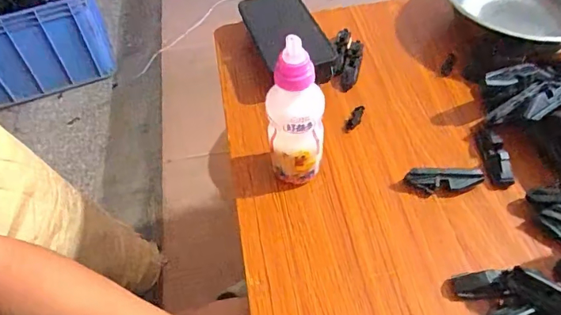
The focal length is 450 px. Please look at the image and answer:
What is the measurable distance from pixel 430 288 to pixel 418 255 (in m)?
0.031

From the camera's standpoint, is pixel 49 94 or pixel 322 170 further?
pixel 49 94

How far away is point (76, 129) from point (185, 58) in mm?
450

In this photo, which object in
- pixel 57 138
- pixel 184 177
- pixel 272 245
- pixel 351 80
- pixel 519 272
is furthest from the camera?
pixel 57 138

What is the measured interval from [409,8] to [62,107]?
52.05 inches

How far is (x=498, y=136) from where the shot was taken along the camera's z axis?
0.457 metres

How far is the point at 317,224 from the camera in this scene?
430 millimetres

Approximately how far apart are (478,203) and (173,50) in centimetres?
144.2

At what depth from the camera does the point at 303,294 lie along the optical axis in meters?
0.385

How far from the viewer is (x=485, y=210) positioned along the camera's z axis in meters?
0.432

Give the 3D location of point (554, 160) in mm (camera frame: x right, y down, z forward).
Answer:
(256, 3, 423)

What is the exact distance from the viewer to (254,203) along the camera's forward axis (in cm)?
44.7

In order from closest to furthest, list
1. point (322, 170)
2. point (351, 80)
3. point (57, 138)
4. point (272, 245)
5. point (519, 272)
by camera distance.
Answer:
point (519, 272)
point (272, 245)
point (322, 170)
point (351, 80)
point (57, 138)

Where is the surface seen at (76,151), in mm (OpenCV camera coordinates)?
(-645, -19, 1430)

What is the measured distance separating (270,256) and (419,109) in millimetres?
249

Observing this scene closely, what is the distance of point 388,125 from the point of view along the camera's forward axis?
50.6 cm

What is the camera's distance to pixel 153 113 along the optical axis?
4.910 feet

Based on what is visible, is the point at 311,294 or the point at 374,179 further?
the point at 374,179

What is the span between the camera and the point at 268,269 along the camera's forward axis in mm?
401

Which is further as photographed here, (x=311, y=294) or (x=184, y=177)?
(x=184, y=177)

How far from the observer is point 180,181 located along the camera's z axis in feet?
4.155

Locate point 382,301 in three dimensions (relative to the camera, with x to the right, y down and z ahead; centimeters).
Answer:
(8.6, 12.2, 38.3)

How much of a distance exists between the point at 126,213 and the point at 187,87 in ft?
1.696
